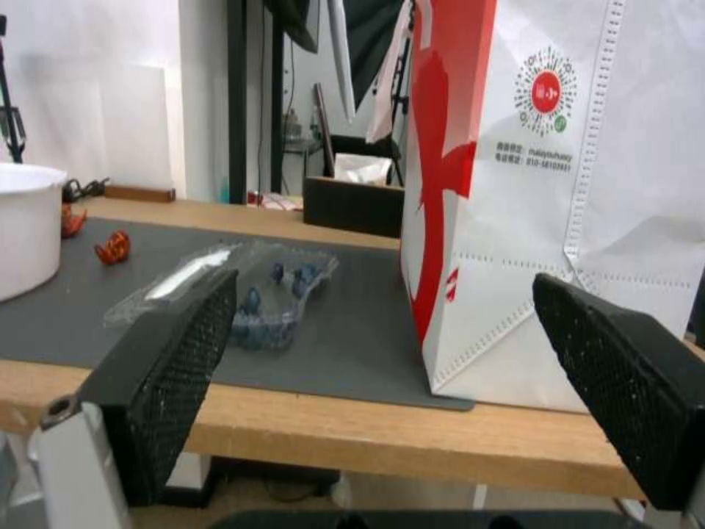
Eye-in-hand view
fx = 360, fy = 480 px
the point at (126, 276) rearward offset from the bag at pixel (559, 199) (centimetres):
19.5
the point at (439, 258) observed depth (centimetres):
30.1
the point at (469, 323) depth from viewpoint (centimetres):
28.4
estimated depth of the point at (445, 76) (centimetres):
29.6
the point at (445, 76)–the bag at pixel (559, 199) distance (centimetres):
11.6
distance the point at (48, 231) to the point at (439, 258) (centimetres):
44.0
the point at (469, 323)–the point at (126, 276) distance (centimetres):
42.4
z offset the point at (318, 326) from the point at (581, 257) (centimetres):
12.4
